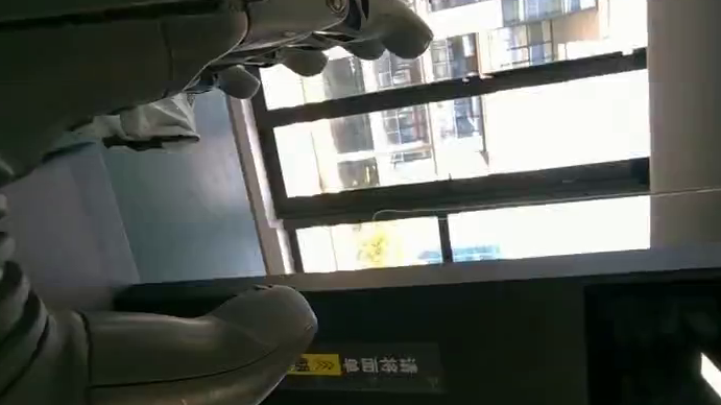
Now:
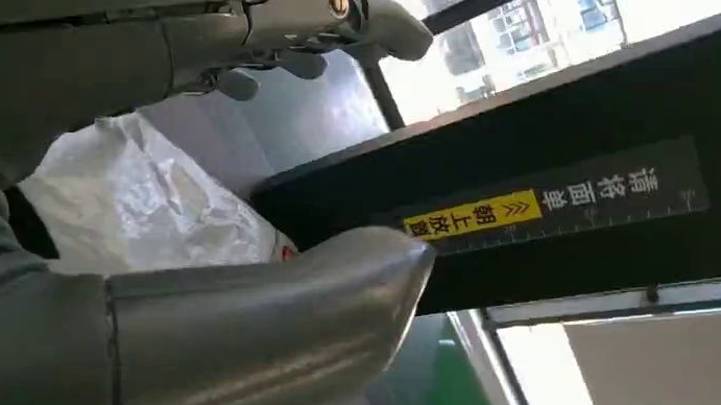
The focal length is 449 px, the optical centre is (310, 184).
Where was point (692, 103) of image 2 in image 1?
[441, 323]
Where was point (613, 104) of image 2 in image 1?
[396, 310]
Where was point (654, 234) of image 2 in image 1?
[410, 403]
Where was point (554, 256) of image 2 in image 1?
[345, 404]
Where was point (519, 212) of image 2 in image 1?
[326, 368]
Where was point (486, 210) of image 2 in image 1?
[303, 362]
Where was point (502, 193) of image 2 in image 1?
[316, 351]
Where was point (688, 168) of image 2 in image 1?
[434, 364]
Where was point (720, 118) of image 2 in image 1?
[455, 337]
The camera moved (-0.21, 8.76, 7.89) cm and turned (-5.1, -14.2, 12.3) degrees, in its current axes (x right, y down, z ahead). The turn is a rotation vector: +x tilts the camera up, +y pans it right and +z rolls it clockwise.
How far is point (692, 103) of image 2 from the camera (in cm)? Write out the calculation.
Match in image 1: (441, 323)
Lens distortion: small
With the camera's turn undone = (441, 323) rotated by (5.1, 14.2, -12.3) degrees = (595, 248)
Shift in y = 248 - 103 = 145 px
Pixels from centre = 248 - 184 = 64 px
Depth = (focal length · move down - pixels from centre · move ahead) / shift = (449 · 8.76 - 64 · 7.89) / 145 = (3933.24 - 504.96) / 145 = 3428.28 / 145 = 23.6 cm
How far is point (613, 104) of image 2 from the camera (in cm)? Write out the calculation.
Match in image 1: (396, 310)
Lens distortion: small
With the camera's turn undone = (396, 310) rotated by (5.1, 14.2, -12.3) degrees = (539, 242)
Shift in y = 242 - 104 = 138 px
Pixels from centre = 242 - 184 = 58 px
Depth = (focal length · move down - pixels from centre · move ahead) / shift = (449 · 8.76 - 58 · 7.89) / 138 = (3933.24 - 457.62) / 138 = 3475.62 / 138 = 25.2 cm
